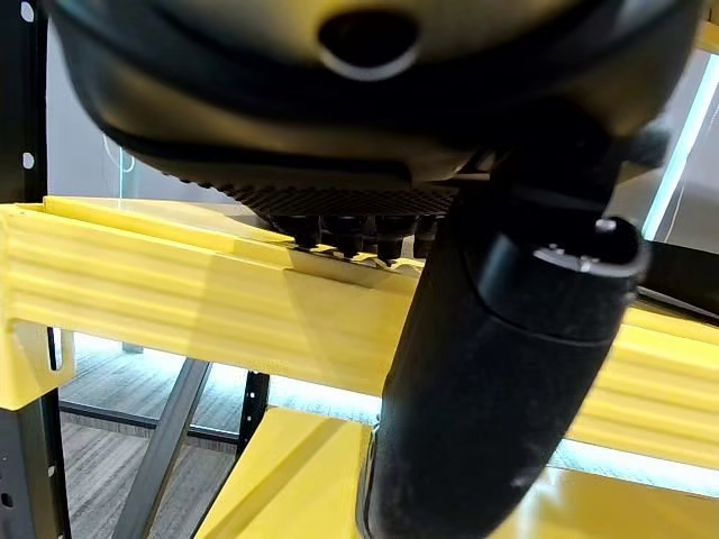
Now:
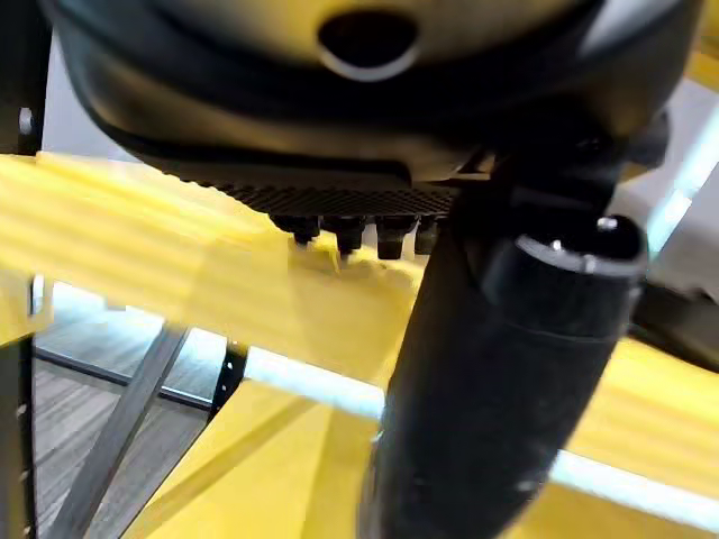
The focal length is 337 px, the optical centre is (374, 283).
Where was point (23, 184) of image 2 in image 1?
[33, 227]
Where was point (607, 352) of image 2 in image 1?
on the gripper
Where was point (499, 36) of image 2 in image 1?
on the gripper
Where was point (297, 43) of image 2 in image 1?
on the gripper
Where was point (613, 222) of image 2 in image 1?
on the gripper
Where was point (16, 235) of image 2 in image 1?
[31, 281]
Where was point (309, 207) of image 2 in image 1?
on the gripper
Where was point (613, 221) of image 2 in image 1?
on the gripper
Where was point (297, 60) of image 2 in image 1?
on the gripper
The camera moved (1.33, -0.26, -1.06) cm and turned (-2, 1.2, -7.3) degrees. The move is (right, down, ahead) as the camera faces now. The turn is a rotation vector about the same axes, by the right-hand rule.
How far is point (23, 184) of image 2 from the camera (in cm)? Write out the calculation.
Same point in image 1: (33, 227)
Lens distortion: small
With the camera's turn undone = (33, 227) rotated by (2, -1.2, 7.3) degrees = (26, 169)
Disparity in y = 169 - 184 = -15 px
Pixels from centre = 169 - 283 = -114 px
Depth = (focal length · move down - pixels from centre · move ahead) / disparity = (337 · (-0.26) - (-114) · (-1.06)) / (-15) = (-87.62 - 120.84) / (-15) = -208.46 / (-15) = 13.9 cm
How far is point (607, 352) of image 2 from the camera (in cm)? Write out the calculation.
Same point in image 1: it moves with the camera, so can't triangulate
Depth ≈ 6.5 cm
